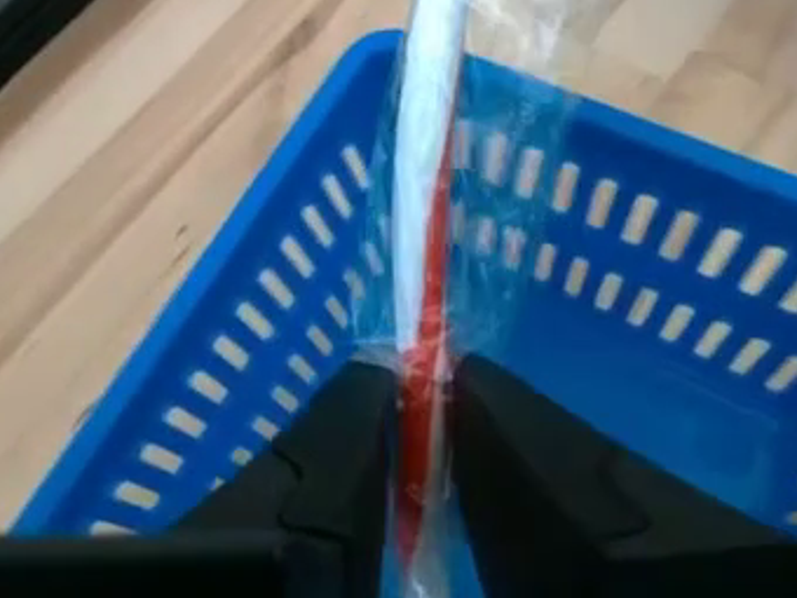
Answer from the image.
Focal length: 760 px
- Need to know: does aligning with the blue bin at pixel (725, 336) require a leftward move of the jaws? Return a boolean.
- false
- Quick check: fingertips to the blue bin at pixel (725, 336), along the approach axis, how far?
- 3.1 cm more.
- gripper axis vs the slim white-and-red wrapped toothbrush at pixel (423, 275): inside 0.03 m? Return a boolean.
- true
